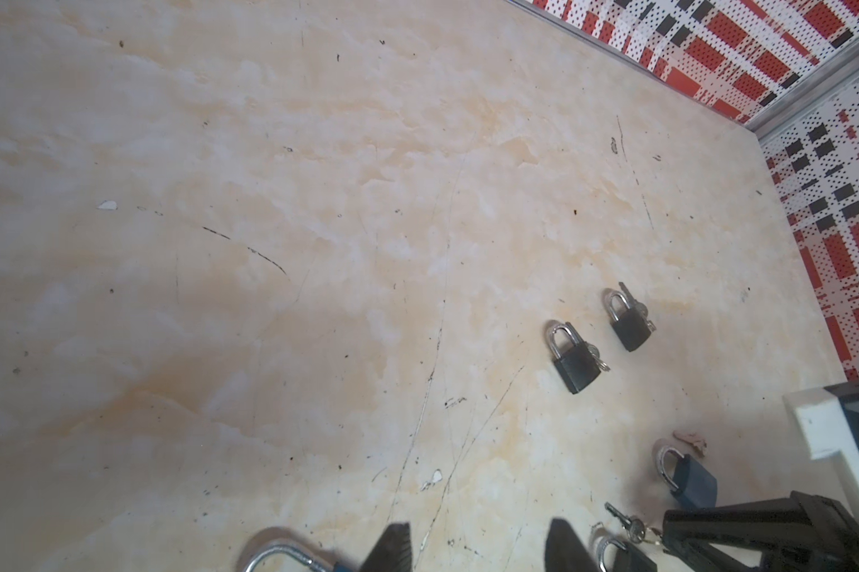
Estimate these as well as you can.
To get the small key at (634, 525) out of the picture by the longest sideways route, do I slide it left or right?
left
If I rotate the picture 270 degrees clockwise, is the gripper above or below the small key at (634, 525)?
below
